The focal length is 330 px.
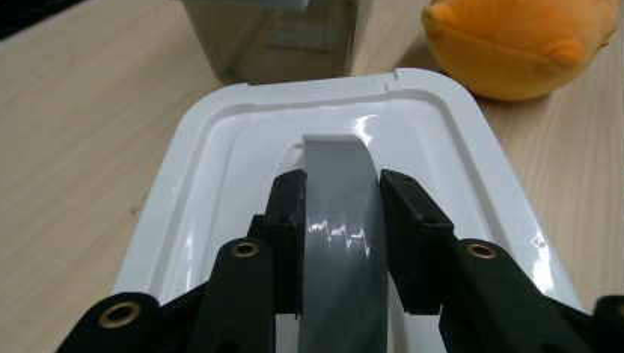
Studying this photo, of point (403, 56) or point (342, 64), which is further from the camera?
point (403, 56)

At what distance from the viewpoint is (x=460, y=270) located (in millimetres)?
66

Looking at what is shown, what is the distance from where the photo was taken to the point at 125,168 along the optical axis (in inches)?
9.88

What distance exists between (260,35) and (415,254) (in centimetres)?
21.8

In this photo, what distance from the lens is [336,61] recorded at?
25.5 cm

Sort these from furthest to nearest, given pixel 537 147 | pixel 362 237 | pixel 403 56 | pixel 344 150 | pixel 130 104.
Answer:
pixel 403 56 > pixel 130 104 > pixel 537 147 > pixel 344 150 > pixel 362 237

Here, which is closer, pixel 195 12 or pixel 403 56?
pixel 195 12

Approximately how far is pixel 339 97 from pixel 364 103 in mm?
17

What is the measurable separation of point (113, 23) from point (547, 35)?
43.6 centimetres

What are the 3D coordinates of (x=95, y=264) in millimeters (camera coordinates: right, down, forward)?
(-136, 55, 205)

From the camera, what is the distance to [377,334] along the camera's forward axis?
0.082m

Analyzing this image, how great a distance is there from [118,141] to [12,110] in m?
0.121

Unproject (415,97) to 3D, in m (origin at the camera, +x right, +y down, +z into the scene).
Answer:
(0.068, -0.052, 0.214)

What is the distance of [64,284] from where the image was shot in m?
0.197

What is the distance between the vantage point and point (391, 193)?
93 mm

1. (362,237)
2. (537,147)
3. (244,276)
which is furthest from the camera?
(537,147)

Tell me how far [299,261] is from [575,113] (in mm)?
299

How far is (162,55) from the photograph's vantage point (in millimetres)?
341

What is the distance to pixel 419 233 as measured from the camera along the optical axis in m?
0.075

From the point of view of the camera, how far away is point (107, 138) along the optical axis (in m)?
0.271

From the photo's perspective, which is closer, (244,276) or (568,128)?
(244,276)

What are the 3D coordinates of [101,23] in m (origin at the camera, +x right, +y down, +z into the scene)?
(-0.251, -0.182, 0.387)

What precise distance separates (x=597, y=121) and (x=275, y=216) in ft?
1.005
